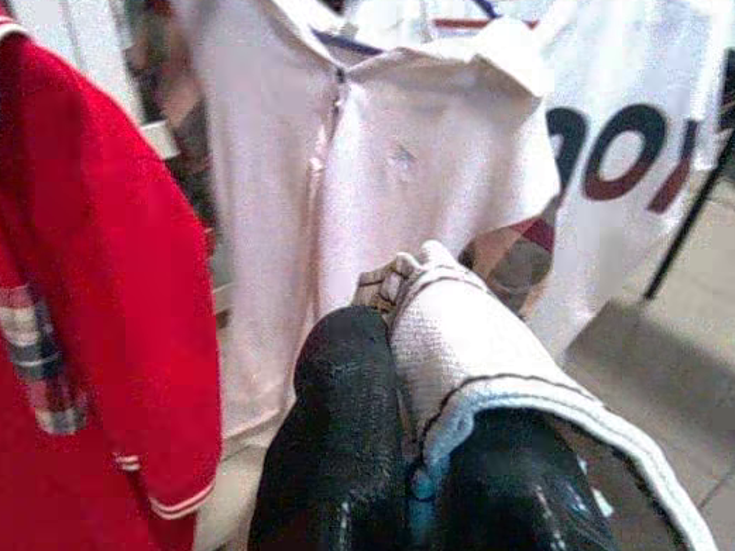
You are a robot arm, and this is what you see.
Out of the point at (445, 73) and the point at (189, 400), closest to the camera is the point at (189, 400).
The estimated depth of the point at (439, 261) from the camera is 10 cm.
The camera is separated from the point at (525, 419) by 6 cm.
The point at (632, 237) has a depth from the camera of 69 cm.
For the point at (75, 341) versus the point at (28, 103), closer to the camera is the point at (28, 103).
